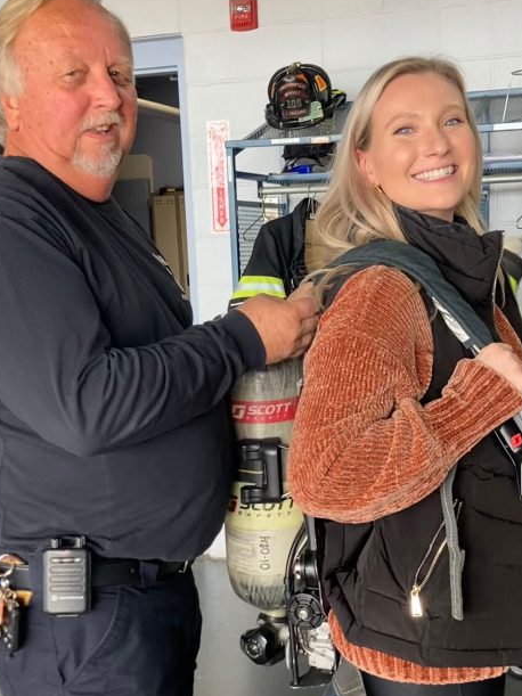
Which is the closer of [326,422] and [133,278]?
[326,422]

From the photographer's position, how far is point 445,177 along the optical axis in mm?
1590

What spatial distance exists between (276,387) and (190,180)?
3.41m

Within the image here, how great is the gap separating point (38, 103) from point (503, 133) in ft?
10.3

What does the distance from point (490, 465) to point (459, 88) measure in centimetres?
69

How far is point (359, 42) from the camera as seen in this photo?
464cm

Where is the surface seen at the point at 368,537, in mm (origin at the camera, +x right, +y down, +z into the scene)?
(162, 285, 1427)

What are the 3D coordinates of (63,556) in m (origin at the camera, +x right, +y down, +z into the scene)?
(-0.33, 0.35, 1.59)

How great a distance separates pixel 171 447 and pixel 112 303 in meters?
0.26

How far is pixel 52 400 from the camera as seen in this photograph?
1.46m

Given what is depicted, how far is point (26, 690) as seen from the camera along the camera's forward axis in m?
1.64

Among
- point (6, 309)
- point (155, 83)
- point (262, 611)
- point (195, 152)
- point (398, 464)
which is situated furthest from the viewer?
point (155, 83)

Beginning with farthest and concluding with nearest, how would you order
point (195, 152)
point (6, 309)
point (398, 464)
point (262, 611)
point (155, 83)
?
point (155, 83) → point (195, 152) → point (262, 611) → point (6, 309) → point (398, 464)

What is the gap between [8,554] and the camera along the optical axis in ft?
5.46

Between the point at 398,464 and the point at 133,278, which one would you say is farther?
the point at 133,278

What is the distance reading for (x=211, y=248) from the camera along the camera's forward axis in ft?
16.5

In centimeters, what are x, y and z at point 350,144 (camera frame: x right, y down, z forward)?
(15, -35, 165)

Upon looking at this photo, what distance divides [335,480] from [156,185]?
7.77 m

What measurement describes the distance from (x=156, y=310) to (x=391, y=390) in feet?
1.84

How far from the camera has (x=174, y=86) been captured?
865 centimetres

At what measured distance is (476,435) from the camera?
1.31 m

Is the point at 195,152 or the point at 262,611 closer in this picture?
the point at 262,611

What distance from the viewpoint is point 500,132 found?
446cm
